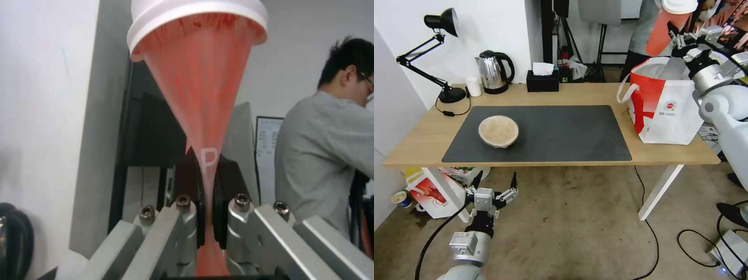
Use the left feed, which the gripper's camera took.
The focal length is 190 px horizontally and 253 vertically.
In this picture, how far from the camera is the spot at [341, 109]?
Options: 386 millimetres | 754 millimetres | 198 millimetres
754 millimetres
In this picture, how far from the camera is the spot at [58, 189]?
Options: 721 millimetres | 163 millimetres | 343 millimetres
721 millimetres
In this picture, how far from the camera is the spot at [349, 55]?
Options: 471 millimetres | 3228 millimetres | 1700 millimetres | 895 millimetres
895 millimetres
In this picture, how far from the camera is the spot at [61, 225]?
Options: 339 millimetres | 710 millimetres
710 millimetres
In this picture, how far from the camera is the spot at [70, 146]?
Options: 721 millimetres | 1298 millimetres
721 millimetres
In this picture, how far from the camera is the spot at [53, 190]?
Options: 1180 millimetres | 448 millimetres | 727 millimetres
727 millimetres
